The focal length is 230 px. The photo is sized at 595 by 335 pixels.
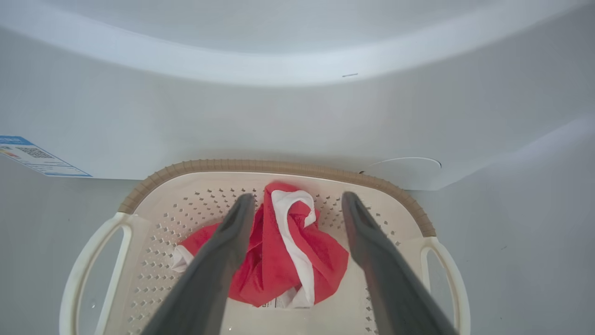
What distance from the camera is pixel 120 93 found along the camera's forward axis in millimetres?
178

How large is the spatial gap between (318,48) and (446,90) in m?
0.101

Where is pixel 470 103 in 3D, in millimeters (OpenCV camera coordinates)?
(142, -50, 180)

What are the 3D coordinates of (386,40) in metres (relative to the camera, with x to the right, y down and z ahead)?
(0.059, -0.081, 0.146)

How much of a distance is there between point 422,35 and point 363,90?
0.050 m

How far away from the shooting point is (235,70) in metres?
0.169

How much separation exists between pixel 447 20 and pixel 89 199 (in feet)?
1.578

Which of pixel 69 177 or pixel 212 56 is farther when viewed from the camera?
pixel 69 177

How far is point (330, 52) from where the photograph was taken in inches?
6.21

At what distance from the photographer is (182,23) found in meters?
0.140

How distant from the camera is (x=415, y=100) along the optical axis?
0.179 metres

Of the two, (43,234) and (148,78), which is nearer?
(148,78)

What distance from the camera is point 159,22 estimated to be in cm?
13.9

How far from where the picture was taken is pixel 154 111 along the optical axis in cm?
19.8

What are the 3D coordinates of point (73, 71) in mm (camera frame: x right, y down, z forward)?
(-165, -68, 159)

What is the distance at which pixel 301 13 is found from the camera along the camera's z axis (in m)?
0.135

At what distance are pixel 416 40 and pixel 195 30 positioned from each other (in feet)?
0.466

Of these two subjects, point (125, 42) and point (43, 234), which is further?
point (43, 234)

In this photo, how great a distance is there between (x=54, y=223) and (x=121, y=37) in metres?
0.350

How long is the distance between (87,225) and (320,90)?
39.2 cm

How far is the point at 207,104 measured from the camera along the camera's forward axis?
19.1 cm
